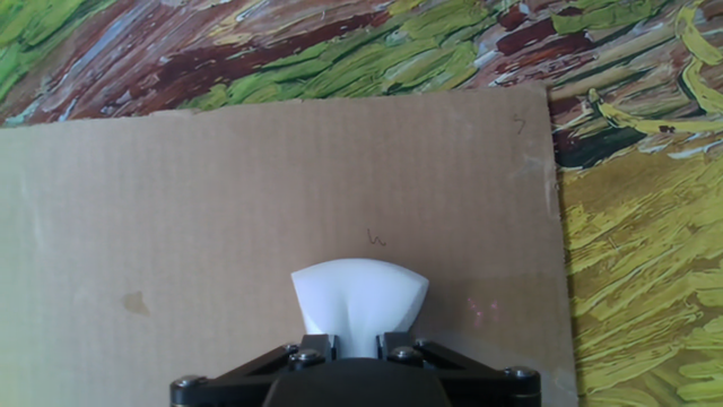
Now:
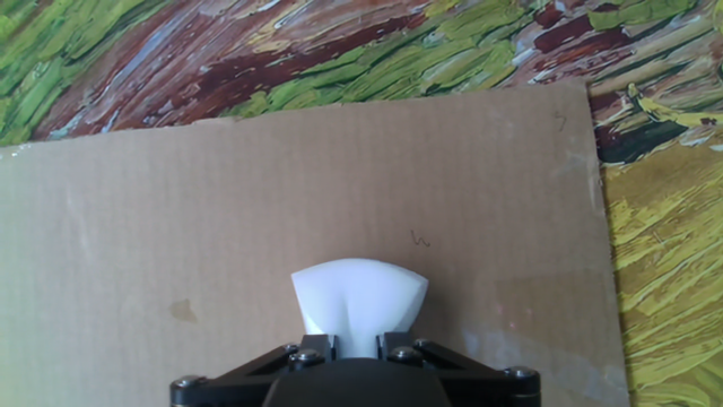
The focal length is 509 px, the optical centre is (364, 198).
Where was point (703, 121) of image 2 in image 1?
[661, 129]
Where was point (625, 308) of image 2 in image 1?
[578, 312]
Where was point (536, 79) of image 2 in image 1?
[497, 82]
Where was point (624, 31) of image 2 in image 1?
[587, 35]
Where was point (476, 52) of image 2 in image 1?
[438, 52]
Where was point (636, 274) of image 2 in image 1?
[590, 279]
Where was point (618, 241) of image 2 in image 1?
[573, 245]
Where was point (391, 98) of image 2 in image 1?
[352, 96]
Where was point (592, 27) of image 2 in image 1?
[555, 31]
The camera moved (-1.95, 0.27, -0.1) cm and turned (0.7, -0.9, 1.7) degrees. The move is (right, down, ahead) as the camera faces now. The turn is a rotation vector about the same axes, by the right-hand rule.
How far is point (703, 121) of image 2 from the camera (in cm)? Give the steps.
Match in image 1: (661, 129)
Lens distortion: small
Corrected for the turn = (661, 129) rotated by (-0.7, 0.9, -1.7) degrees = (669, 126)
Shift in x = 669 − 703 = -34 px
Pixels from centre = 669 − 364 = 305 px
Depth = (focal length × move right − pixels from centre × move ahead) / shift = (509 × (-1.95) − 305 × (-0.1)) / (-34) = (-992.55 − (-30.5)) / (-34) = -962.05 / (-34) = 28.3 cm
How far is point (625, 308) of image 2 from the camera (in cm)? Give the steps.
Match in image 1: (578, 312)
Lens distortion: small
Corrected for the turn = (578, 312) rotated by (-0.7, 0.9, -1.7) degrees = (592, 313)
Shift in x = 592 − 625 = -33 px
Pixels from centre = 592 − 364 = 228 px
Depth = (focal length × move right − pixels from centre × move ahead) / shift = (509 × (-1.95) − 228 × (-0.1)) / (-33) = (-992.55 − (-22.8)) / (-33) = -969.75 / (-33) = 29.4 cm
